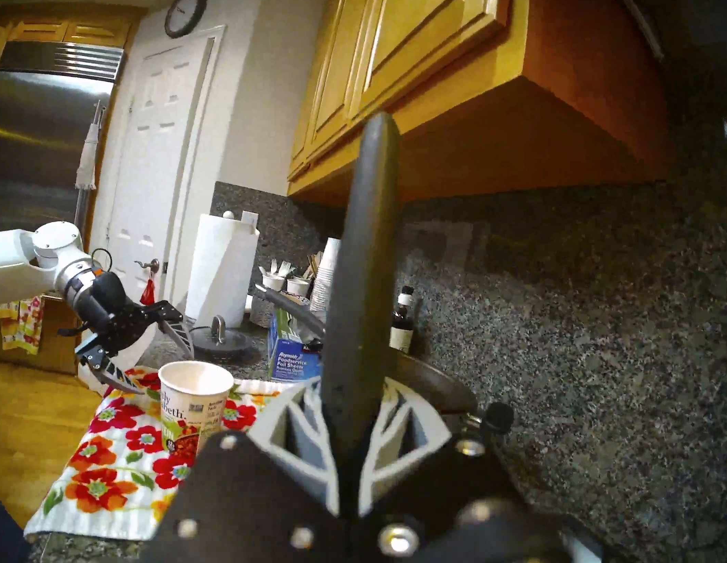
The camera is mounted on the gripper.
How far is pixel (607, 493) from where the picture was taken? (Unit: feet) 1.2 ft
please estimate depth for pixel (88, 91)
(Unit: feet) 5.5 ft
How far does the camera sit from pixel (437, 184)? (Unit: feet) 2.4 ft
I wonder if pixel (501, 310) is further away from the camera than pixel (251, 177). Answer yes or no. No
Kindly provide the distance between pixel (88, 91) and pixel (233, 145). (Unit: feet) 4.1 ft
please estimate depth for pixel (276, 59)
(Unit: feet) 4.7 ft
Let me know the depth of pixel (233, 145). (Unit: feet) 4.6 ft
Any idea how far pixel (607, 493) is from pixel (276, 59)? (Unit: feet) 6.0 ft
